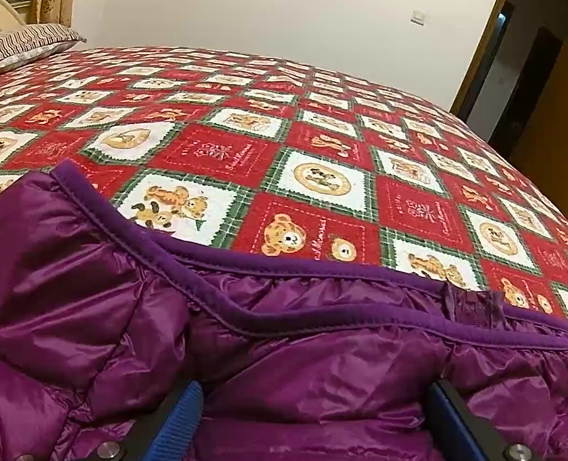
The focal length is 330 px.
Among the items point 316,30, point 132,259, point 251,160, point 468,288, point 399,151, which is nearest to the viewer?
point 132,259

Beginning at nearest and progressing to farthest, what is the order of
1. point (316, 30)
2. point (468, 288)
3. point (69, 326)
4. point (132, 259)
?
point (69, 326), point (132, 259), point (468, 288), point (316, 30)

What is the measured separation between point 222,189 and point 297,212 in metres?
0.06

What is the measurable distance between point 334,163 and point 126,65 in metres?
0.67

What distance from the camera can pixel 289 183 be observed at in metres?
0.28

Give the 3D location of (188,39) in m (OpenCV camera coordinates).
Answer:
(-0.615, -1.236, 1.786)

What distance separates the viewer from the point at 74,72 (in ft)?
2.08

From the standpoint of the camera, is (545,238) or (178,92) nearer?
(545,238)

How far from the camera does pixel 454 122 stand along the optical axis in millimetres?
858

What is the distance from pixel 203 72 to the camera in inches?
25.86

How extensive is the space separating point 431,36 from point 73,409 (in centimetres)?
235.0

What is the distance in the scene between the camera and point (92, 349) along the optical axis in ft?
0.34

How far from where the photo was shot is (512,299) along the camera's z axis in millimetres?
218

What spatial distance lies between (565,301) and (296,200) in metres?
0.29

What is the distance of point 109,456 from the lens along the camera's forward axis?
0.205 ft

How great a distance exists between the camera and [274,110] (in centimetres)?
45.7

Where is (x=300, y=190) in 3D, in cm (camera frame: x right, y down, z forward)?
(1.3, -3.3, 27.1)

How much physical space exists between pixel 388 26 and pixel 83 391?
2.24m

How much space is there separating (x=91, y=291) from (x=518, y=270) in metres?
0.34

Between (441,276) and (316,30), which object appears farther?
(316,30)

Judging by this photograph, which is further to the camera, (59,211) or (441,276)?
(441,276)

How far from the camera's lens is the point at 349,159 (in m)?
0.35

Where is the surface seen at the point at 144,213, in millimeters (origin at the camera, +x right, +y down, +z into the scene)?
(-93, -14, 207)
